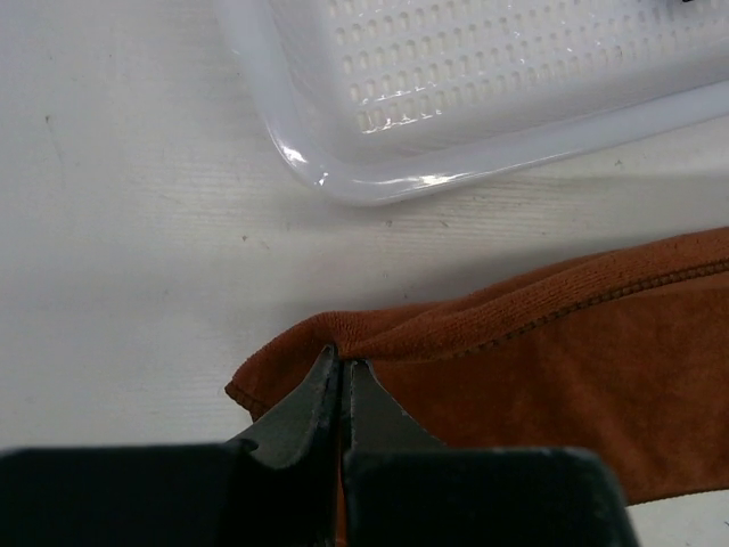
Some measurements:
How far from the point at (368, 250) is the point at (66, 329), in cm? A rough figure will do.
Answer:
Somewhere around 18cm.
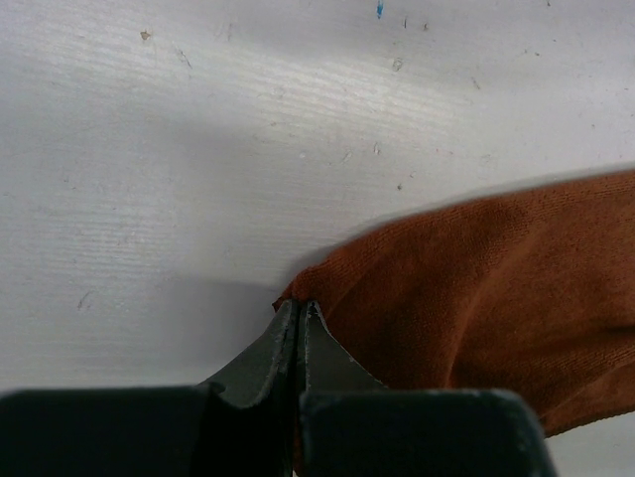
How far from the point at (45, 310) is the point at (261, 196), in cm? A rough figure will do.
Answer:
Somewhere around 9cm.
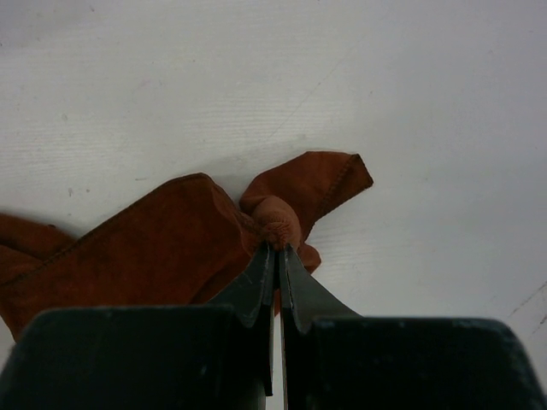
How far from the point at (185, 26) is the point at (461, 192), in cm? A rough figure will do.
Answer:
Somewhere around 30cm.
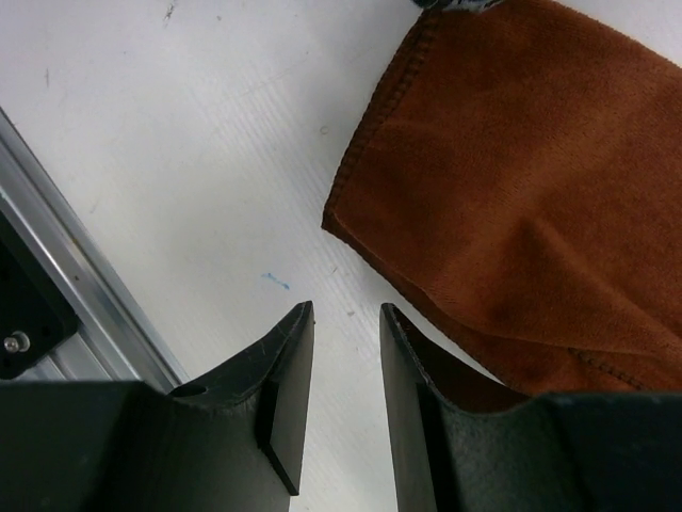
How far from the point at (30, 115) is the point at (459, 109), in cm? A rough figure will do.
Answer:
Somewhere around 23cm.
